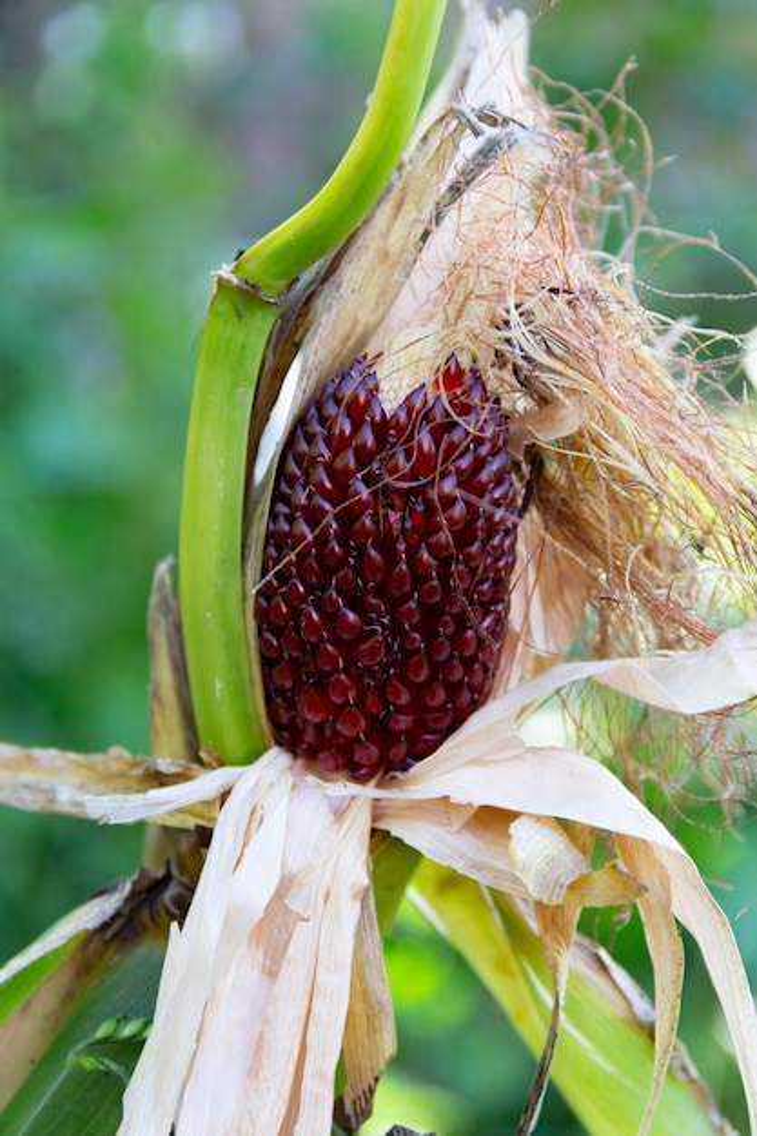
viewer distance to the green stem segment @ (220, 523) (mm): 243
true length of the green stem segment @ (220, 523) (mm): 63
gripper opening for the dark red corn cob @ (387, 568) (mm): 32
